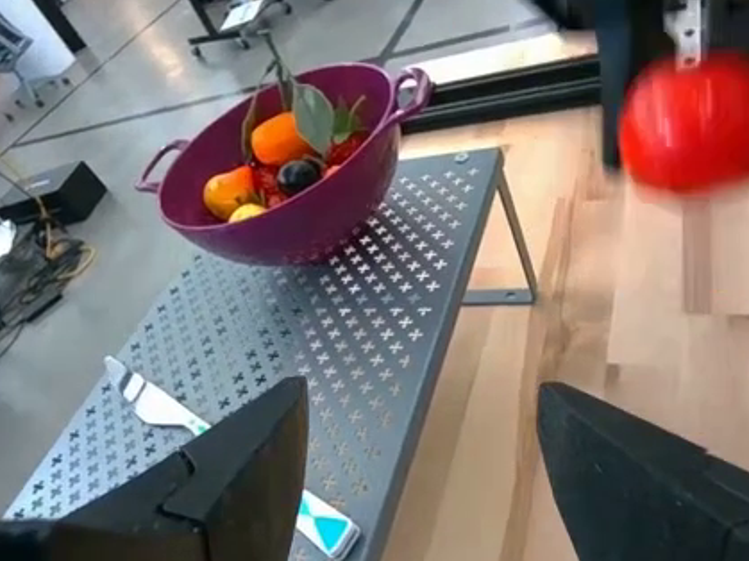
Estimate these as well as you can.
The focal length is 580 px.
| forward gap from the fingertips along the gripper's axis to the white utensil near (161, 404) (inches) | 7.1 |
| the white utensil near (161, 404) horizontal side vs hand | left |
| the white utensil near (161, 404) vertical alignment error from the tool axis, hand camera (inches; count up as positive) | -4.1 |
